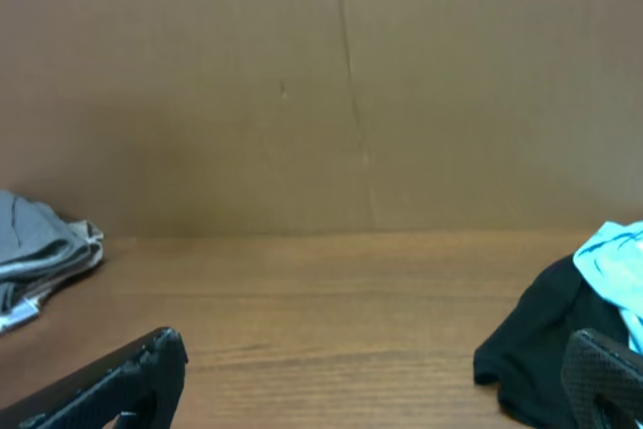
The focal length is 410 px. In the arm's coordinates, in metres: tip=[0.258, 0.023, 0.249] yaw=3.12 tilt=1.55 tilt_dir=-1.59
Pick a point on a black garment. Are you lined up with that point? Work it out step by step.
Black garment: pixel (560, 308)
Where the gripper would land, going straight down: below the picture
Gap right in the picture ≈ 0.175 m
Gap up in the picture ≈ 0.273 m
Picture right, in the arm's axes = (cos(yaw), sin(yaw)) = (cos(3.12), sin(3.12)) = (-1.000, 0.022)
Picture up, in the arm's axes = (-sin(yaw), cos(yaw)) = (-0.022, -1.000)
Move = gap right × picture right + gap up × picture up = 0.175 × (-1.000, 0.022) + 0.273 × (-0.022, -1.000) = (-0.181, -0.269) m
New position = tip + move = (0.258, 0.023) + (-0.181, -0.269) = (0.077, -0.246) m
Distance to move = √((-0.181)² + (-0.269)²) = 0.324 m
Lined up (within 0.02 m)? 0.324 ≥ 0.02, so no
